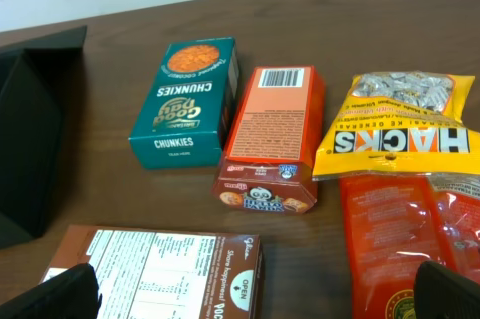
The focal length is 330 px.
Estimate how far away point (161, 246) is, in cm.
22.6
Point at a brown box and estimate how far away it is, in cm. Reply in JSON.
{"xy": [264, 181], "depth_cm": 23.3}
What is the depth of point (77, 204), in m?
0.293
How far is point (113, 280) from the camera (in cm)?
21.5
